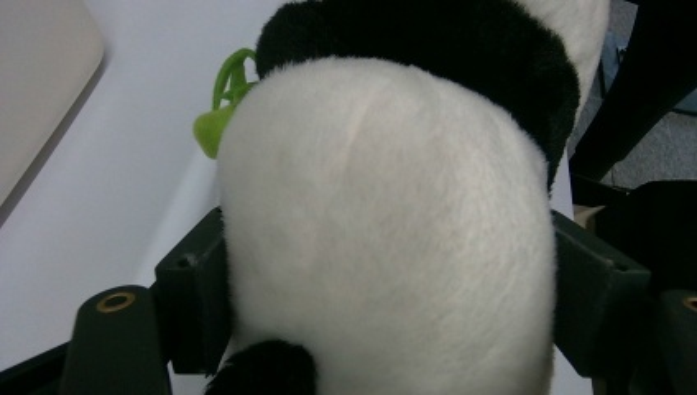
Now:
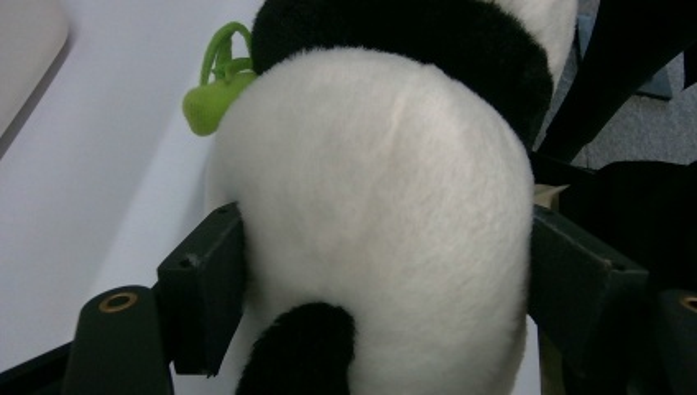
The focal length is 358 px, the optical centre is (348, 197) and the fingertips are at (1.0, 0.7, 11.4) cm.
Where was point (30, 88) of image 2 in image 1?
[65, 108]
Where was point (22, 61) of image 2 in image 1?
[59, 83]
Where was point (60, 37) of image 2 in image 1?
[94, 59]
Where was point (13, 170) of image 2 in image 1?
[46, 188]
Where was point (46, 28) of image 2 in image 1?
[83, 51]
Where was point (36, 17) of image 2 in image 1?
[75, 41]
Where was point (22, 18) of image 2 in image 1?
[61, 43]
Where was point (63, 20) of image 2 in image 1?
[99, 43]
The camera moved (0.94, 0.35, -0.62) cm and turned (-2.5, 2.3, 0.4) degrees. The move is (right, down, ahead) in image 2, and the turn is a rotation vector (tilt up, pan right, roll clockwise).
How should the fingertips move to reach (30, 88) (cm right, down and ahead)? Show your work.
Same point in image 1: (65, 108)
Lens distortion: small
Corrected for the turn = (65, 108) rotated by (2.5, -2.3, -0.4) degrees = (36, 90)
Parallax in x = 36 - 30 = 6 px, too small to triangulate
Depth ≈ 22.0 cm
Right of the camera ≈ -19.8 cm
Down from the camera ≈ -6.8 cm
Offset = (right, down, depth) - fingertips = (-19.8, -6.8, 22.0) - (1.0, 0.7, 11.4) = (-20.8, -7.5, 10.6) cm
Is that point where the fingertips would close? no
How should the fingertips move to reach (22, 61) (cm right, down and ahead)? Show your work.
Same point in image 1: (59, 83)
Lens distortion: small
Corrected for the turn = (59, 83) rotated by (2.5, -2.3, -0.4) degrees = (29, 63)
Parallax in x = 29 - 22 = 7 px, too small to triangulate
Depth ≈ 21.2 cm
Right of the camera ≈ -19.5 cm
Down from the camera ≈ -8.1 cm
Offset = (right, down, depth) - fingertips = (-19.5, -8.1, 21.2) - (1.0, 0.7, 11.4) = (-20.5, -8.8, 9.8) cm
Is that point where the fingertips would close? no
